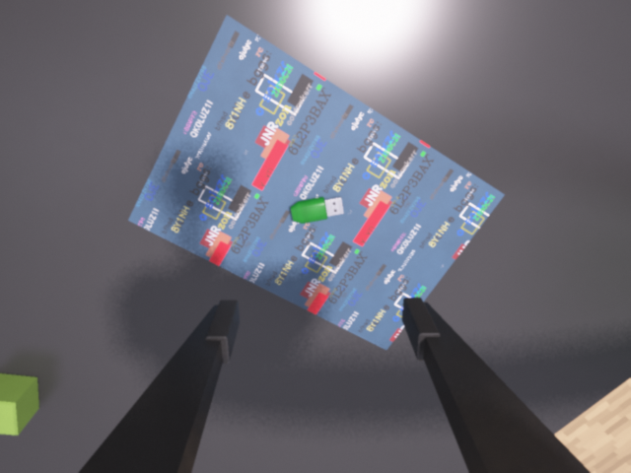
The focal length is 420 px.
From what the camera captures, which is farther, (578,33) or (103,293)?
(103,293)

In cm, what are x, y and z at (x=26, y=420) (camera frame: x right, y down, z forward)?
(-24.2, 15.4, 35.5)

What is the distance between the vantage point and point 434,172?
30.2 cm

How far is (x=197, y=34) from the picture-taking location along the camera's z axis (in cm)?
27.9

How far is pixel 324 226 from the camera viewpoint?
1.023ft

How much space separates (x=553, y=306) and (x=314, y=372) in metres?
0.215

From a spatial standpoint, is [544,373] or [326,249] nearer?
[326,249]

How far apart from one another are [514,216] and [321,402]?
23.2 cm

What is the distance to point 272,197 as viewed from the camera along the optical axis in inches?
11.91

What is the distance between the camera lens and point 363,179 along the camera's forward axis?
301mm

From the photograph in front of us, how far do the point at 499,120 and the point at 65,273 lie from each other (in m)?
0.350

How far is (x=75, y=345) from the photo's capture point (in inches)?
14.00

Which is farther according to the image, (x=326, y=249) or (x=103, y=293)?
(x=103, y=293)

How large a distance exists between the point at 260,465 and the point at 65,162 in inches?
12.68

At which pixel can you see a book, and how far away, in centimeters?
(292, 153), 29.2 centimeters

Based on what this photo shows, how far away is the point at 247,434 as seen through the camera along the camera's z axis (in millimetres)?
397

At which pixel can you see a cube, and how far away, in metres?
(17, 402), 0.337 metres

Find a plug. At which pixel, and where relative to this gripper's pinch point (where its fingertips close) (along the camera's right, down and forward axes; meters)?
[315, 209], offset (-0.002, -0.047, 0.135)

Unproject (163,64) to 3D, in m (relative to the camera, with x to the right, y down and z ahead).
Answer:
(-0.102, -0.115, 0.284)

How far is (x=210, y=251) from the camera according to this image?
31.5cm
